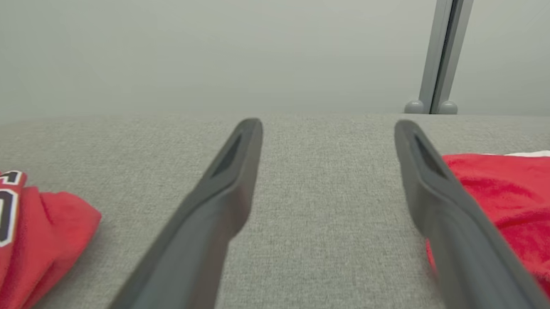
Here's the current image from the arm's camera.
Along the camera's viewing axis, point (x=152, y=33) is 0.66 meters out.
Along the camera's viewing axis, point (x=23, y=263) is 0.20 meters out.
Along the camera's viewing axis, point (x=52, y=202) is 0.24 meters out.
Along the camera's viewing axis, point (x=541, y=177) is 0.25 meters out.
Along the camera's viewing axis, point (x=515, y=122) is 0.37 meters out.
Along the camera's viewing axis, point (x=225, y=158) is 0.09 meters out.
